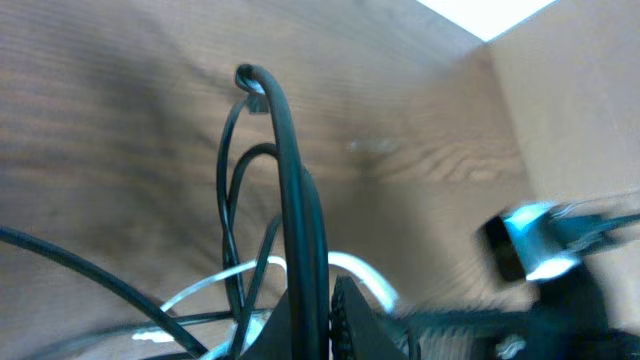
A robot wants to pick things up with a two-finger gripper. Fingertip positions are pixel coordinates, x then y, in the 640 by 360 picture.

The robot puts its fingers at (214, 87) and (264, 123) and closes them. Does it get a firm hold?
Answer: No

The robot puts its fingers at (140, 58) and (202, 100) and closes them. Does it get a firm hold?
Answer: No

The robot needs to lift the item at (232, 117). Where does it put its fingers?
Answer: [[216, 106], [246, 129]]

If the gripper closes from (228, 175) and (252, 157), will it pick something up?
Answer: No

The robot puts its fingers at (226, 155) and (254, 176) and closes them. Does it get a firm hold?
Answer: Yes

